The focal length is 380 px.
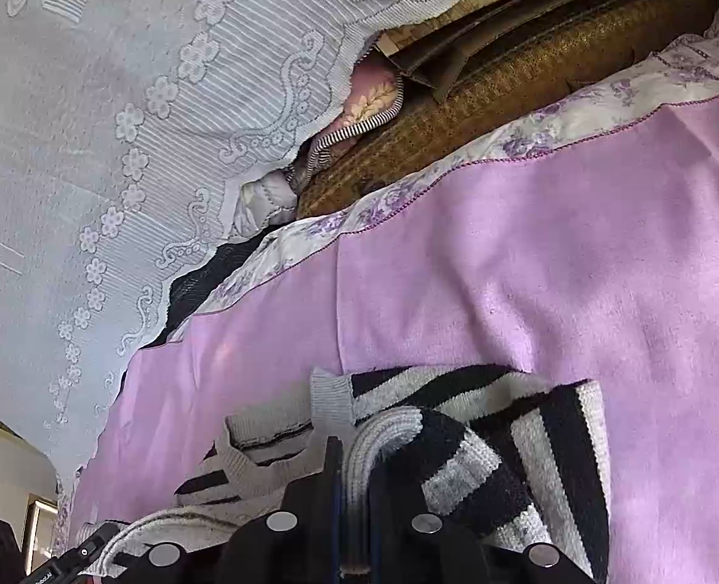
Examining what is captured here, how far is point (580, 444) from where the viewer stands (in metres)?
0.11

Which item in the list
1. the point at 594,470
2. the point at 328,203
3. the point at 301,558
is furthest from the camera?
the point at 328,203

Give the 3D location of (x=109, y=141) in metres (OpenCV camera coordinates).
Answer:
(-0.290, -0.192, 0.354)

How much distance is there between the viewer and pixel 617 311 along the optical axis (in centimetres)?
13.6

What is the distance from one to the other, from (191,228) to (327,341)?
31.3cm

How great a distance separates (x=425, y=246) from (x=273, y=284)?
173 millimetres

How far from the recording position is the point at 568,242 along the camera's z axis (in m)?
0.16

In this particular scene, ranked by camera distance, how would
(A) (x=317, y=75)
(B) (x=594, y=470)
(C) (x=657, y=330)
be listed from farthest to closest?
(A) (x=317, y=75), (C) (x=657, y=330), (B) (x=594, y=470)

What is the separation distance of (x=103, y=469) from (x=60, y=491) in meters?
0.63

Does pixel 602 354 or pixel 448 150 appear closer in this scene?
pixel 602 354

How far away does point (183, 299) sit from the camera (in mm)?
548

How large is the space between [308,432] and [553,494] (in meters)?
0.17

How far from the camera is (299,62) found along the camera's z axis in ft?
0.96

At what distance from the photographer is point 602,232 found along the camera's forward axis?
0.497 feet

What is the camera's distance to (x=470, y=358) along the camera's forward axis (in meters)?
0.17

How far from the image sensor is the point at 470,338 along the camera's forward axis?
0.584ft

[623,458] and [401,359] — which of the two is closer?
[623,458]

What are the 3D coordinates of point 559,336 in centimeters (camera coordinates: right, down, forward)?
(8.8, 1.7, 14.9)

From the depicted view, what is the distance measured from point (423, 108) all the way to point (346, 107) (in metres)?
0.07

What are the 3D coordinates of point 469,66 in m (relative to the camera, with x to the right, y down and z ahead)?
(0.100, -0.214, 0.297)

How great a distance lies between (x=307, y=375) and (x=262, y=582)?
8.24 inches

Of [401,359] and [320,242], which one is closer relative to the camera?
[401,359]

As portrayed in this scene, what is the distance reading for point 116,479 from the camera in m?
0.46
